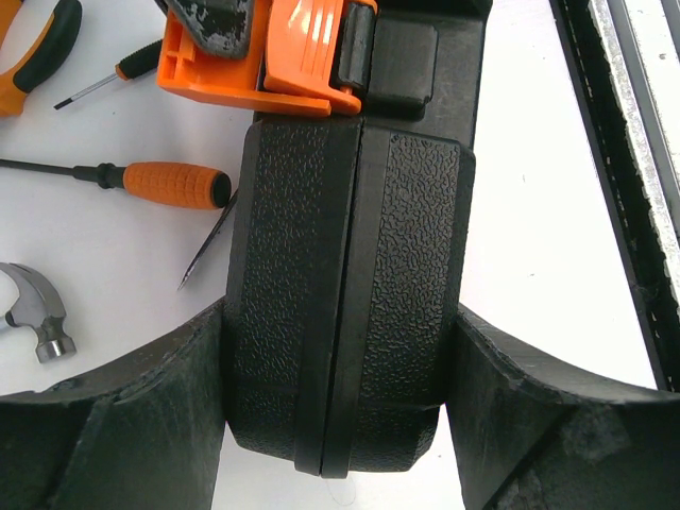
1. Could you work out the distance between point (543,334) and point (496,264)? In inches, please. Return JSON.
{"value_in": 1.9}
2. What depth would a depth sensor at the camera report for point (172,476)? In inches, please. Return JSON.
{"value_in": 3.5}
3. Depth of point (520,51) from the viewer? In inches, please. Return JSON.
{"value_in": 10.1}
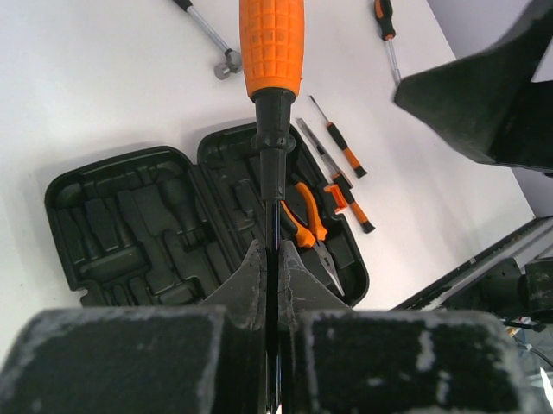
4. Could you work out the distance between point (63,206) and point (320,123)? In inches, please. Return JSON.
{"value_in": 13.7}
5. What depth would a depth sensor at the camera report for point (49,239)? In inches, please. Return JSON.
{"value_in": 12.5}
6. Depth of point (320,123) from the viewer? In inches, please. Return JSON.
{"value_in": 19.7}
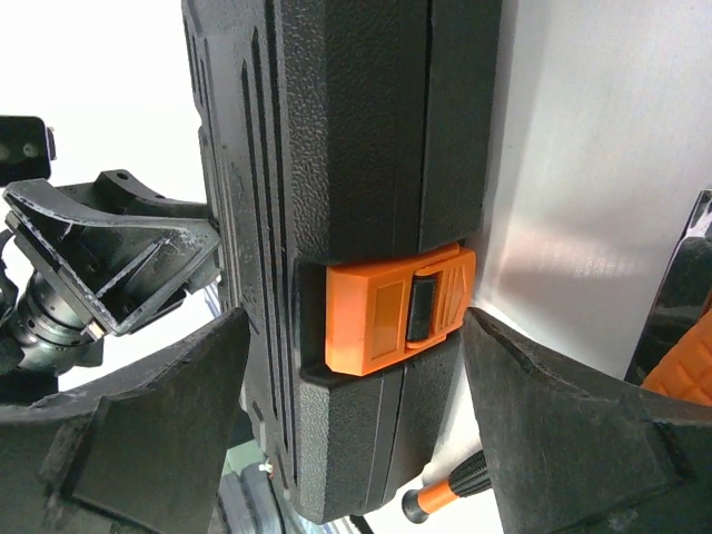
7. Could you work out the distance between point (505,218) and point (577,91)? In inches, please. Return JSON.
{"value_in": 1.7}
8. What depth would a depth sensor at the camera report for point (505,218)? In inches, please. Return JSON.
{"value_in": 5.6}
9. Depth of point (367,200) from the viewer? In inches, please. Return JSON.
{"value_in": 4.9}
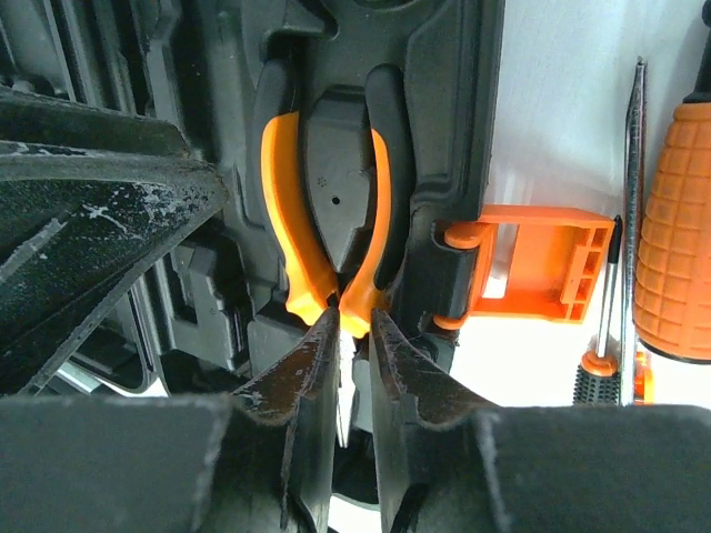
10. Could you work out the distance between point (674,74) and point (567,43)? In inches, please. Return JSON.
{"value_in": 1.1}
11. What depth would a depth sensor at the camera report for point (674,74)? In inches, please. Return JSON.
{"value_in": 4.2}
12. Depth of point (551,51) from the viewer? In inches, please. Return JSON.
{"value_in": 4.6}
